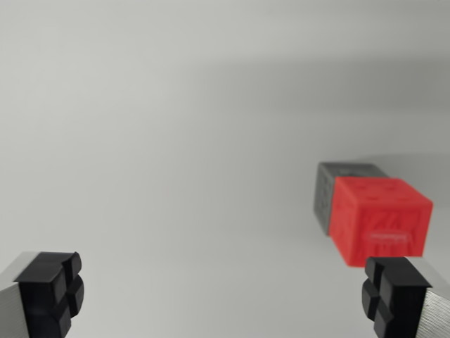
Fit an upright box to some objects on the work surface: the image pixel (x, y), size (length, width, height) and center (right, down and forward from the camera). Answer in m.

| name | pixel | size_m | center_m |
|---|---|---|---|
| red cube | [375, 217] | [0.058, 0.054, 0.107] | [0.120, 0.030, 0.311] |

